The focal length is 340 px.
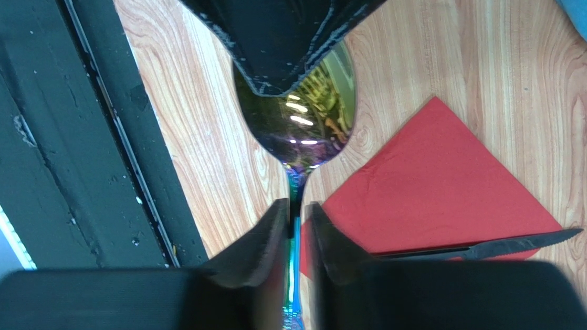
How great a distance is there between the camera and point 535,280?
32 mm

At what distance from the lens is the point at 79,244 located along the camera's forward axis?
31.1 centimetres

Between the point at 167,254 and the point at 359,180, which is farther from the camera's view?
the point at 167,254

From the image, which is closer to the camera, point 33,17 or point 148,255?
point 33,17

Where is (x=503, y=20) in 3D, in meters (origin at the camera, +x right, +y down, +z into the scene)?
(0.168, -0.116, 0.266)

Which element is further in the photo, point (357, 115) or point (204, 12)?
point (357, 115)

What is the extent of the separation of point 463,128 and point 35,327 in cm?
31.5

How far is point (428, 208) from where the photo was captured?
0.314 meters

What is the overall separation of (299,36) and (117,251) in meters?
0.307

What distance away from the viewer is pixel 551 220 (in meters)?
0.323

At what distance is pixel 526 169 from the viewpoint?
1.007ft

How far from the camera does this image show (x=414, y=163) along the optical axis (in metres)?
0.300

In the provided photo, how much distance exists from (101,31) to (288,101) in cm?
23.2

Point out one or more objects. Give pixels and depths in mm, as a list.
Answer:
- iridescent spoon (302, 125): 113 mm
- red paper napkin (440, 188): 308 mm
- dark knife (488, 249): 330 mm
- black base rail (70, 137): 283 mm

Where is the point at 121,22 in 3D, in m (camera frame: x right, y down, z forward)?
(-0.133, -0.111, 0.263)

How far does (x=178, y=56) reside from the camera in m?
0.269

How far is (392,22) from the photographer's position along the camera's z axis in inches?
10.43

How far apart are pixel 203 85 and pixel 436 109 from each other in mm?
195
